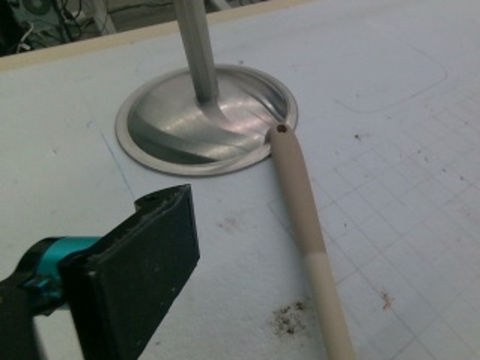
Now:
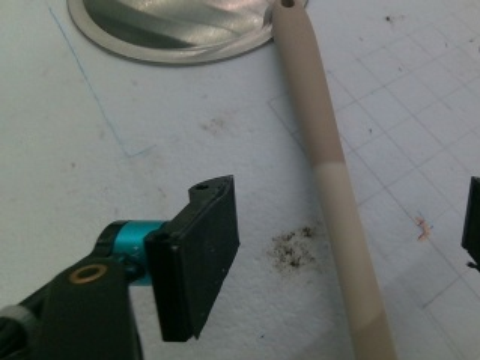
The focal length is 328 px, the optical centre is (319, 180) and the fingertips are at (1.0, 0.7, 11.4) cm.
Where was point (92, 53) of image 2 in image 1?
[134, 168]
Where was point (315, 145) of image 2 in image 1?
[304, 238]
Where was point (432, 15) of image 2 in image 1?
[389, 133]
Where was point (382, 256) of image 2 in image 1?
[356, 323]
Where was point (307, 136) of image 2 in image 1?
[298, 231]
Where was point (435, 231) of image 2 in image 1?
[396, 302]
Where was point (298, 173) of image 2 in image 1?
[292, 260]
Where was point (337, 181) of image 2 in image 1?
[321, 266]
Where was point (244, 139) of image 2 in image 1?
[250, 234]
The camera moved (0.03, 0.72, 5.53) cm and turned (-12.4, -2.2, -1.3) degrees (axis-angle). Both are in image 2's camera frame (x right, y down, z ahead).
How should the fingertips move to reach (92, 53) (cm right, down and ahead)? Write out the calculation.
Match in image 1: (134, 168)
Lens distortion: small
Corrected for the turn = (134, 168) rotated by (12.4, 2.2, 1.3) degrees = (146, 92)
Parallax in x = 146 - 92 = 54 px
Pixels from centre = 146 - 319 = -173 px
Depth = (focal length × move right - pixels from centre × move ahead) / parallax = (328 × 0.03 - (-173) × 5.53) / 54 = (9.84 - (-956.69)) / 54 = 966.53 / 54 = 17.9 cm
Right of the camera = (x - centre x) × depth / focal length = (92 - 319) × 17.9 / 328 = -12.4 cm
Down from the camera = (y - centre y) × depth / focal length = (53 - 180) × 17.9 / 328 = -6.9 cm
From the fingertips = (right, down, depth) - fingertips = (-12.4, -6.9, 17.9) - (1.0, 0.7, 11.4) = (-13.4, -7.6, 6.5) cm
Between the fingers? no
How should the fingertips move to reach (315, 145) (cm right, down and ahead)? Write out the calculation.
Match in image 1: (304, 238)
Lens distortion: small
Corrected for the turn = (304, 238) rotated by (12.4, 2.2, 1.3) degrees = (316, 166)
Parallax in y = 166 - 145 = 21 px
Pixels from centre = 166 - 180 = -14 px
Depth = (focal length × move down - pixels from centre × move ahead) / parallax = (328 × 0.72 - (-14) × 5.53) / 21 = (236.16 - (-77.42)) / 21 = 313.58 / 21 = 14.9 cm
Right of the camera = (x - centre x) × depth / focal length = (315 - 319) × 14.9 / 328 = -0.2 cm
Down from the camera = (y - centre y) × depth / focal length = (145 - 180) × 14.9 / 328 = -1.6 cm
From the fingertips = (right, down, depth) - fingertips = (-0.2, -1.6, 14.9) - (1.0, 0.7, 11.4) = (-1.2, -2.3, 3.5) cm
Between the fingers? no
